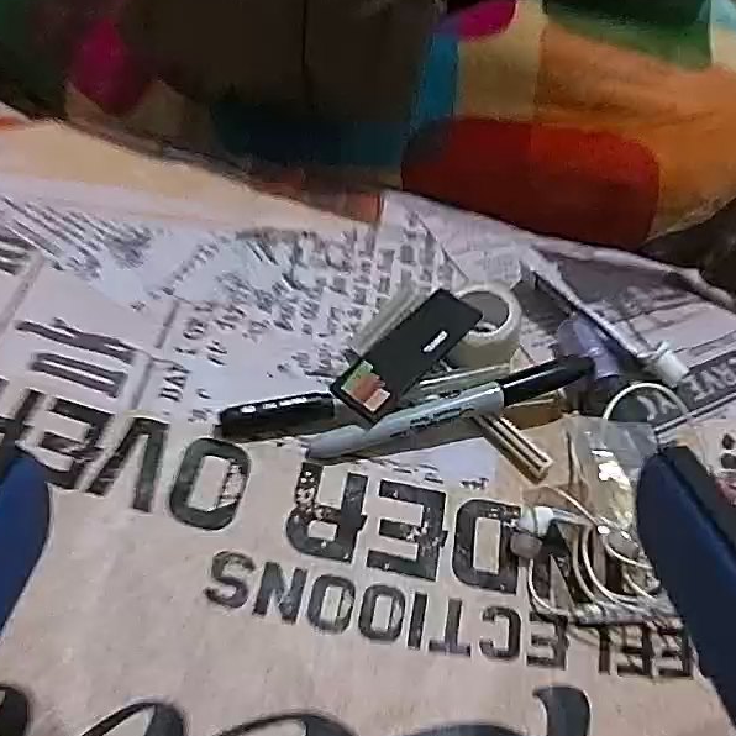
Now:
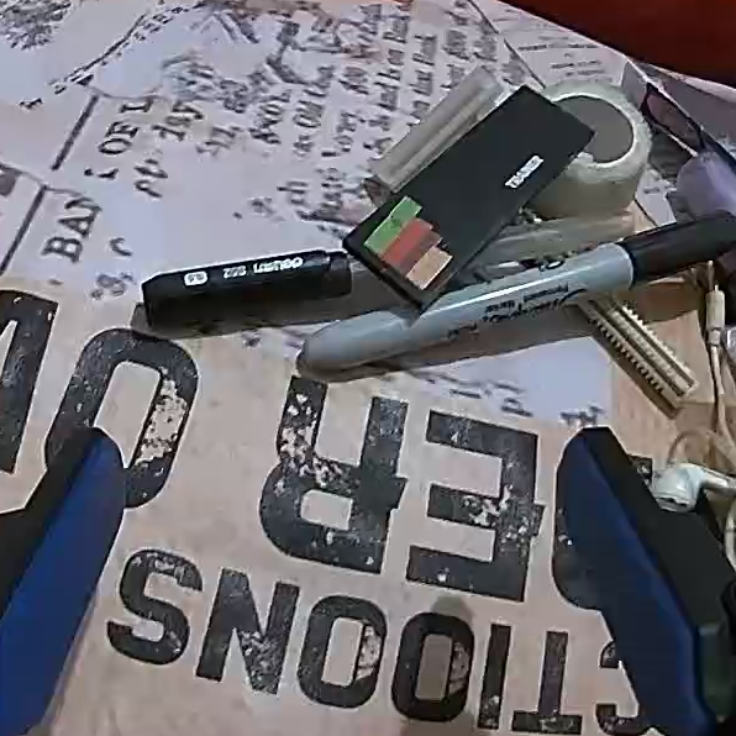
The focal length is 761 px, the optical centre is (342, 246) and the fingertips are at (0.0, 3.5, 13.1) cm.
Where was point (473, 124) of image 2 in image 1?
[407, 315]
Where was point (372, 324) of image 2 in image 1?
[346, 432]
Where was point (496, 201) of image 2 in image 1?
[418, 360]
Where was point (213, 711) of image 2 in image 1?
[260, 633]
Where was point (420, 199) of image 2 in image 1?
[373, 362]
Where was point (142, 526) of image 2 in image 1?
[222, 539]
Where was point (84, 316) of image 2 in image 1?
[185, 432]
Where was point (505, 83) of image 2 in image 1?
[434, 283]
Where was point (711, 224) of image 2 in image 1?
[565, 364]
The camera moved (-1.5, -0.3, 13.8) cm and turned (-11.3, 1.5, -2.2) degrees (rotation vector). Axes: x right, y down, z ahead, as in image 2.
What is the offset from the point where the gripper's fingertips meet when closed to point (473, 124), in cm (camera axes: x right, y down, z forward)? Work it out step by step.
In image 1: (407, 315)
Lens distortion: small
Without the rotation = (407, 315) rotated by (11.3, -1.5, 2.2) degrees = (387, 167)
Disparity in x = 387 - 473 = -86 px
Pixels from centre = 387 - 342 = 45 px
Depth = (focal length * move right - pixels from centre * move ahead) / disparity = (761 * (-1.5) - 45 * 13.8) / (-86) = (-1141.5 - 621) / (-86) = -1762.5 / (-86) = 20.5 cm
Right of the camera = (x - centre x) * depth / focal length = (473 - 342) * 20.5 / 761 = 3.5 cm
Down from the camera = (y - centre y) * depth / focal length = (124 - 246) * 20.5 / 761 = -3.3 cm
From the fingertips = (right, down, depth) - fingertips = (3.5, -3.3, 20.5) - (0.0, 3.5, 13.1) = (3.5, -6.8, 7.4) cm
If I closed now, would that point be between the fingertips? no
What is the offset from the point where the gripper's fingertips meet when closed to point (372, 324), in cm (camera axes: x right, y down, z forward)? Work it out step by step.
In image 1: (346, 432)
Lens distortion: small
Without the rotation = (346, 432) rotated by (11.3, -1.5, 2.2) degrees = (322, 278)
Disparity in x = 322 - 372 = -50 px
Pixels from centre = 322 - 342 = -20 px
Depth = (focal length * move right - pixels from centre * move ahead) / disparity = (761 * (-1.5) - (-20) * 13.8) / (-50) = (-1141.5 - (-276)) / (-50) = -865.5 / (-50) = 17.3 cm
Right of the camera = (x - centre x) * depth / focal length = (372 - 342) * 17.3 / 761 = 0.7 cm
Down from the camera = (y - centre y) * depth / focal length = (324 - 246) * 17.3 / 761 = 1.8 cm
From the fingertips = (right, down, depth) - fingertips = (0.7, 1.8, 17.3) - (0.0, 3.5, 13.1) = (0.7, -1.7, 4.2) cm
If I closed now, would that point be between the fingertips? no
